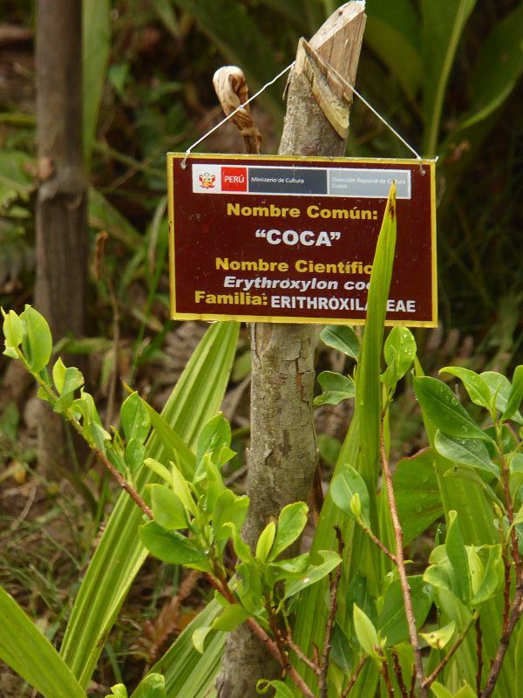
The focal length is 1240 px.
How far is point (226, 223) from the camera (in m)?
1.41
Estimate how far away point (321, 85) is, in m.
1.38
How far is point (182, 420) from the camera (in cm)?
160.9
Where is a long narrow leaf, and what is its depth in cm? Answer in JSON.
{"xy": [356, 456], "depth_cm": 141.4}
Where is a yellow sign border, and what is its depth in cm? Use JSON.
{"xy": [301, 320], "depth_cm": 141.3}
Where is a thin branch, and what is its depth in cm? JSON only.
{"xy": [93, 448], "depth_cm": 130.2}
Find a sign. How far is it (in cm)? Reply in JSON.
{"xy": [298, 237], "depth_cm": 140.5}
